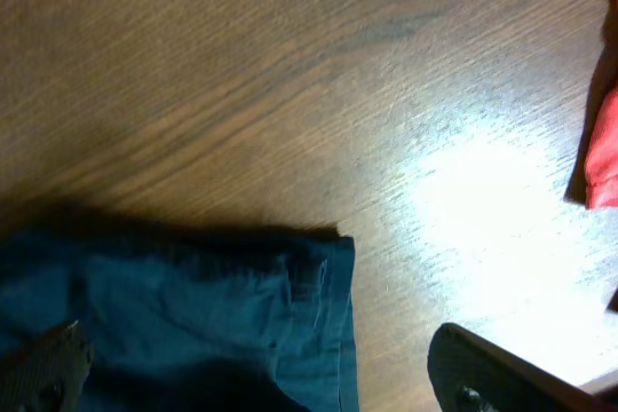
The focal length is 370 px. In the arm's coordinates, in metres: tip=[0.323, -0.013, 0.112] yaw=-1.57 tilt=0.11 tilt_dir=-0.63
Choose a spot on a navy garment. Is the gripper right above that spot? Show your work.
Navy garment: at (149, 321)
Going straight down, the gripper lands at: (245, 194)
Gap right in the image ≈ -0.050 m
Gap up in the image ≈ -0.054 m
Image right, in the arm's axes = (cos(yaw), sin(yaw)) = (cos(-1.57), sin(-1.57)) = (0.001, -1.000)
Image up, in the arm's axes = (-sin(yaw), cos(yaw)) = (1.000, 0.001)
Move = gap right × image right + gap up × image up = -0.050 × (0.001, -1.000) + (-0.054) × (1.000, 0.001) = (-0.054, 0.050) m
New position = tip + move = (0.323, -0.013) + (-0.054, 0.050) = (0.269, 0.037) m
Length of the move = √((-0.054)² + 0.050²) = 0.074 m
Lined up (within 0.02 m)? 0.074 ≥ 0.02, so no
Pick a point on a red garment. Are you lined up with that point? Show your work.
Red garment: at (611, 150)
Going straight down, the gripper lands at: (245, 194)
Gap right in the image ≈ 0.205 m
Gap up in the image ≈ 0.026 m
Image right, in the arm's axes = (cos(yaw), sin(yaw)) = (cos(-1.57), sin(-1.57)) = (0.001, -1.000)
Image up, in the arm's axes = (-sin(yaw), cos(yaw)) = (1.000, 0.001)
Move = gap right × image right + gap up × image up = 0.205 × (0.001, -1.000) + 0.026 × (1.000, 0.001) = (0.026, -0.205) m
New position = tip + move = (0.323, -0.013) + (0.026, -0.205) = (0.349, -0.218) m
Length of the move = √(0.026² + (-0.205)²) = 0.207 m
Lined up (within 0.02 m)? 0.207 ≥ 0.02, so no
